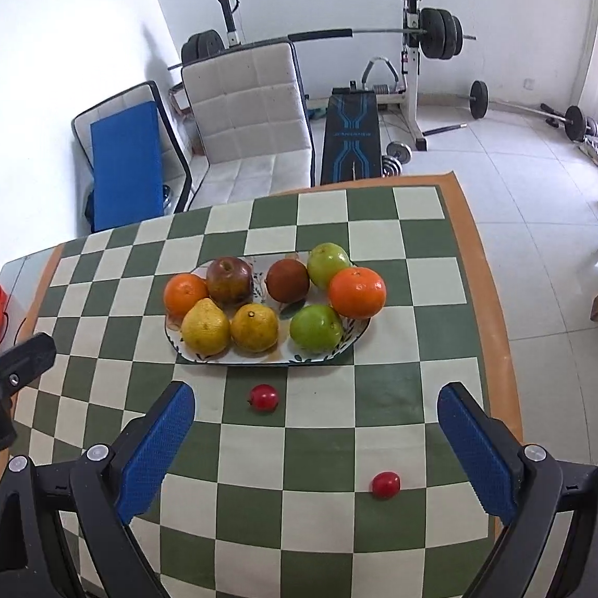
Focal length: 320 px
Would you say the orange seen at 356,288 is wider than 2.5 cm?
yep
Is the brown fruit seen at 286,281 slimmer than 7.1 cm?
yep
